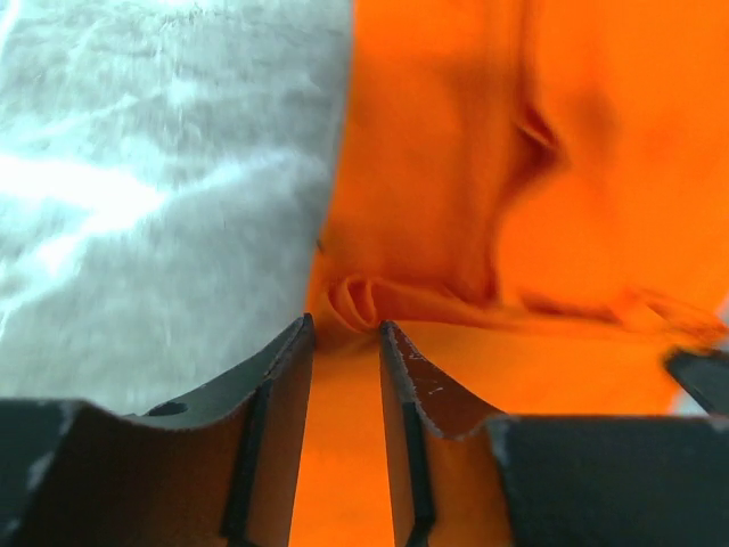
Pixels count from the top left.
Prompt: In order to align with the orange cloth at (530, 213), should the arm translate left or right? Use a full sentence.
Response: Horizontally, the orange cloth at (530, 213) is offset from the gripper to the right.

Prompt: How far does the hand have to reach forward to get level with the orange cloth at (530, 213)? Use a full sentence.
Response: In the gripper's forward direction, the gap from the tips to the orange cloth at (530, 213) measures 0.048 m.

